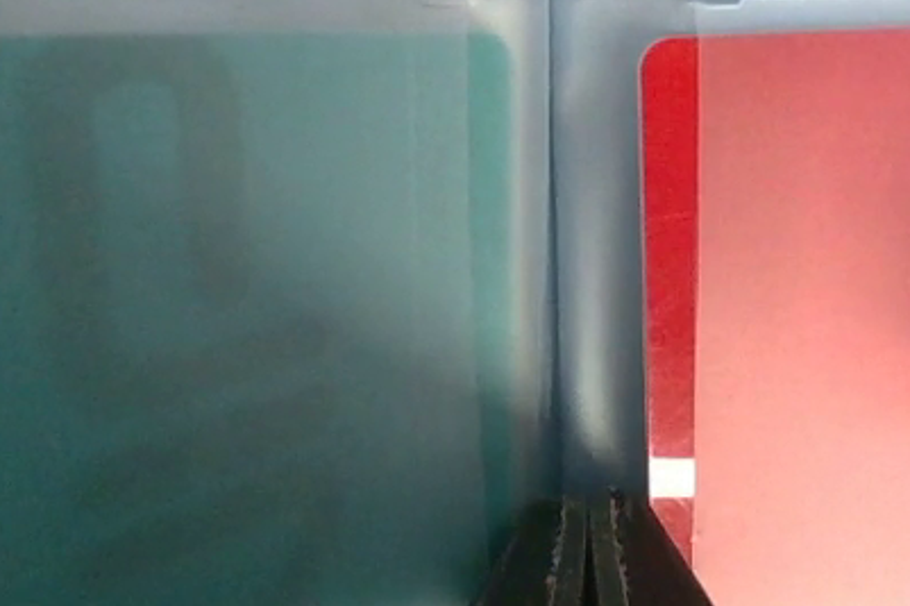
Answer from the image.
fingertip move to the red VIP card at 858,191 (L/R, U/D, F/B) - 0.028m to the right, 0.036m up and 0.013m forward.
